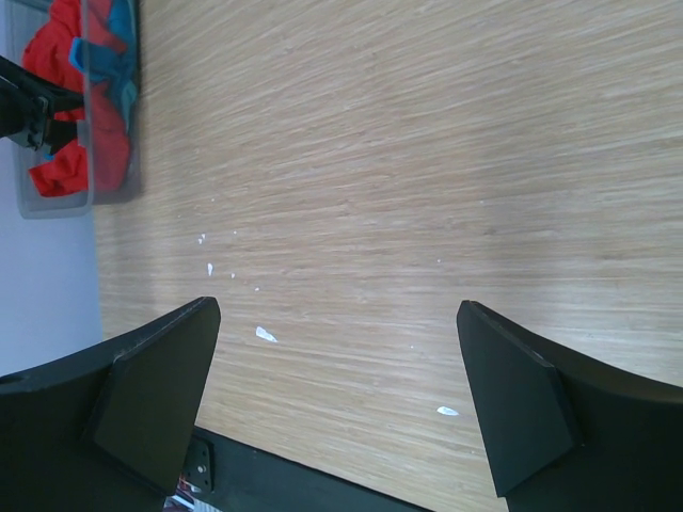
When the spot at <276, 165> and the spot at <522, 268> are compared by camera distance, the farther is the spot at <276, 165>.
Measured point to point, the spot at <296, 367> and the spot at <276, 165> are 22.4 centimeters apart.
The spot at <298, 117> sits 44.0 centimeters from the camera.
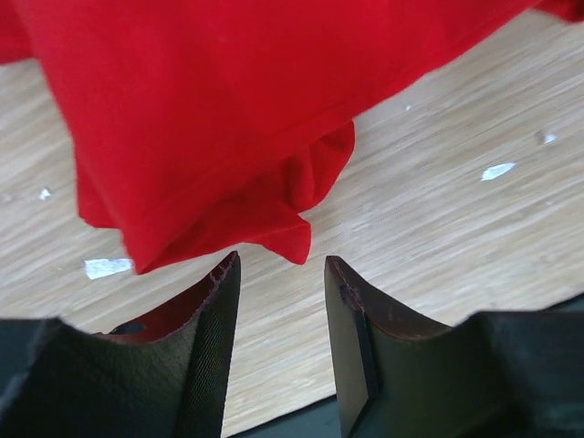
When the spot at <370, 120> and the spot at <388, 404> are compared by camera distance, the farther is the spot at <370, 120>.
Measured point to point, the spot at <396, 173> and the spot at <370, 120> are 3.2 centimeters apart.
The spot at <396, 173> sits 19.5 centimeters from the camera.
